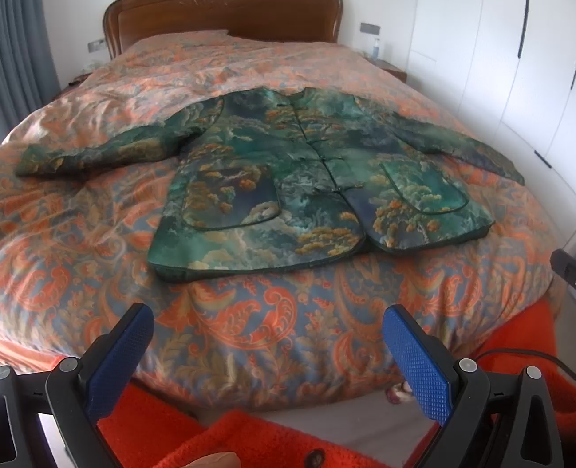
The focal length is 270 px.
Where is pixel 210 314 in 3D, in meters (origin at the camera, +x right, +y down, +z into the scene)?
(-0.092, 0.097, 0.307)

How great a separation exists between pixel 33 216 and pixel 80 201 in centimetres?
10.2

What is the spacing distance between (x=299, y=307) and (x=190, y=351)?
136 millimetres

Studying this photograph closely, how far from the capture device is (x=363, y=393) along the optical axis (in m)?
0.313

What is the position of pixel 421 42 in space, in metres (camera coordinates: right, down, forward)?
(1.184, -1.607, 1.686)

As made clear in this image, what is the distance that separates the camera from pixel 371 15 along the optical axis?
160.2cm

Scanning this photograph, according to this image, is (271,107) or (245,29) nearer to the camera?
(271,107)

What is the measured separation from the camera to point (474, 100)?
139.8cm

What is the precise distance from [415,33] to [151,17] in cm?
213.2

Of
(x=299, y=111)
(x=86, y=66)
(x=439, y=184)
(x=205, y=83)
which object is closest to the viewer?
(x=439, y=184)

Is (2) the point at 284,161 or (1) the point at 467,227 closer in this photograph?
(1) the point at 467,227

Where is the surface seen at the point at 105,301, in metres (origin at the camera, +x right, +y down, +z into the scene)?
(-0.215, 0.082, 0.263)

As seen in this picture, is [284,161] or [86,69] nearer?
[284,161]

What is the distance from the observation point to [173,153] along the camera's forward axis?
0.507 meters

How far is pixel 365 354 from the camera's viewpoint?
0.298 metres

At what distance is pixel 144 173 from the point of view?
463 millimetres

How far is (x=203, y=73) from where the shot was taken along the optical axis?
0.940 metres

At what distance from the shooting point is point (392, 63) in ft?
6.335

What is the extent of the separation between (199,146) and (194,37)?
1.330 meters

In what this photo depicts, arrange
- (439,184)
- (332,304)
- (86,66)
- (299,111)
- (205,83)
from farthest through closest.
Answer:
(86,66)
(205,83)
(299,111)
(439,184)
(332,304)

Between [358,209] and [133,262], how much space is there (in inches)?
12.72

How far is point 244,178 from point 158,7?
1.866 m

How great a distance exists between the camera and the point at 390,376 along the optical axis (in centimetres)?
30.4
